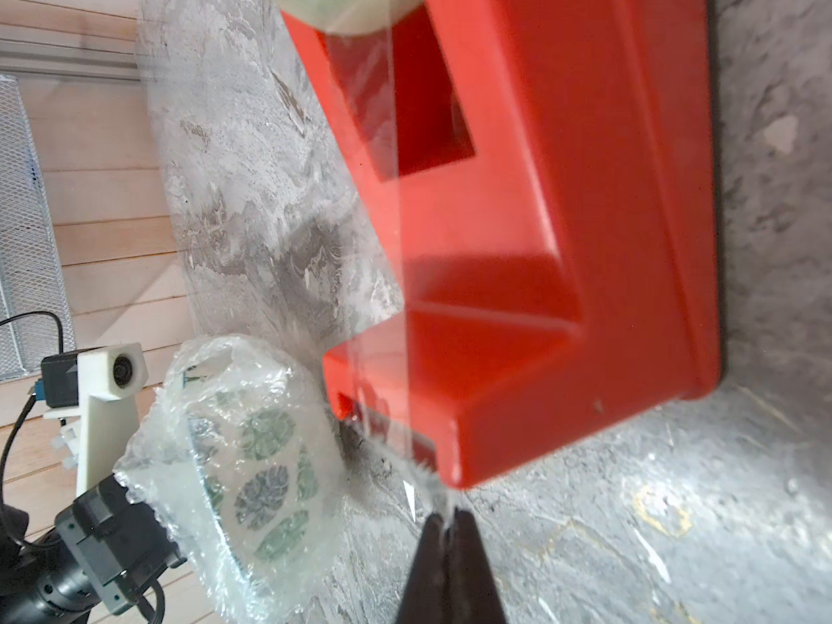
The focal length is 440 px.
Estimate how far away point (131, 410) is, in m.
0.302
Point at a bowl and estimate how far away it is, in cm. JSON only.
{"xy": [256, 464], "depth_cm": 20.1}
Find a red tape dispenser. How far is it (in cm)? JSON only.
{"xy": [566, 203], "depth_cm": 6.8}
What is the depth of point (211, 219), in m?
0.450
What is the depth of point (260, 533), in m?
0.200
